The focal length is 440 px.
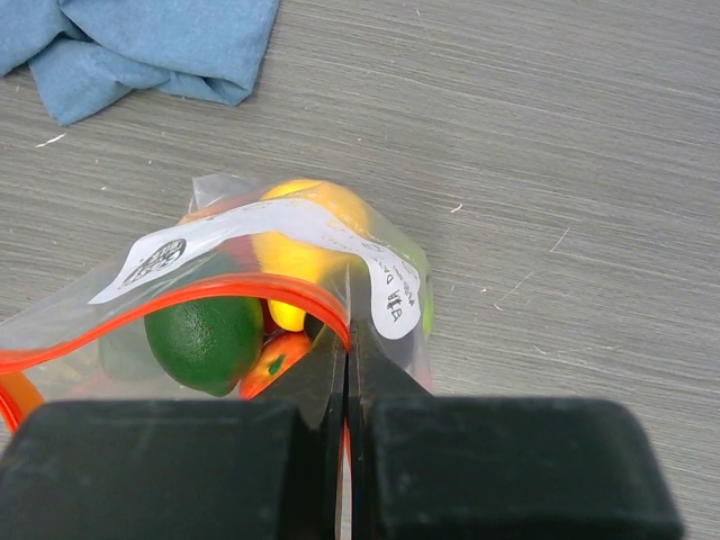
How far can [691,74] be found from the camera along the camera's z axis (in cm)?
40.9

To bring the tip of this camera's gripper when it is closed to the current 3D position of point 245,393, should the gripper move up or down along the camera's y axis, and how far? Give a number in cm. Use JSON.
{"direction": "down", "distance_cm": 4.8}

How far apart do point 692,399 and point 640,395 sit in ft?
0.145

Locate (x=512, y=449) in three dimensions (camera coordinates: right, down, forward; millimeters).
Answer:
(12, 13, 32)

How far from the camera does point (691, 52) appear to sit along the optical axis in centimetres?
41.3

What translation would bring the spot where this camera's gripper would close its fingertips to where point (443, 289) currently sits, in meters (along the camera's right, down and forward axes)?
(0.075, -0.006, 0.212)

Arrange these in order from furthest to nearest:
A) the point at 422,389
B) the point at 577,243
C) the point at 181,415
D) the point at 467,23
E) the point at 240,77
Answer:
the point at 467,23, the point at 577,243, the point at 240,77, the point at 422,389, the point at 181,415

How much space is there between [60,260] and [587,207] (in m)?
0.439

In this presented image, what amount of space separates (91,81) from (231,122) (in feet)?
0.354

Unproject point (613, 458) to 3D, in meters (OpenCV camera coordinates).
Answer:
(0.019, 0.013, 0.031)

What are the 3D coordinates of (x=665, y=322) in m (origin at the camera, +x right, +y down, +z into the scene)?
(0.262, 0.040, 0.368)

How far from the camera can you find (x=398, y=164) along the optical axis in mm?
376

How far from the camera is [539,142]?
38.8 centimetres

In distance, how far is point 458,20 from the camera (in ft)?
1.323

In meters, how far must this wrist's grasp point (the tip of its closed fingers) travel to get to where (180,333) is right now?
0.108

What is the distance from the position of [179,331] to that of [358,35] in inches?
12.35

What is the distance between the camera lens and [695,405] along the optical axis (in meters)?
0.359

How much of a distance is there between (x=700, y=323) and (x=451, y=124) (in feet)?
0.889

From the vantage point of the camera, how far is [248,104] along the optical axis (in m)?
0.377

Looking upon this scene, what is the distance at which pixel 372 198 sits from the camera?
0.370 metres

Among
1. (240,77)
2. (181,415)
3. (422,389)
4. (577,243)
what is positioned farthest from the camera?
(577,243)

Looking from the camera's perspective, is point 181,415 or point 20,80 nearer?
point 181,415

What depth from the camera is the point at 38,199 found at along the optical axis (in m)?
0.352

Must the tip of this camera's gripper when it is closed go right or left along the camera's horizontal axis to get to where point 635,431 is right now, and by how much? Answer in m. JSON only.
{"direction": "right", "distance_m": 0.024}

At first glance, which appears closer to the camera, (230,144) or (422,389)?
(422,389)

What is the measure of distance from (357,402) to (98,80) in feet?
1.223
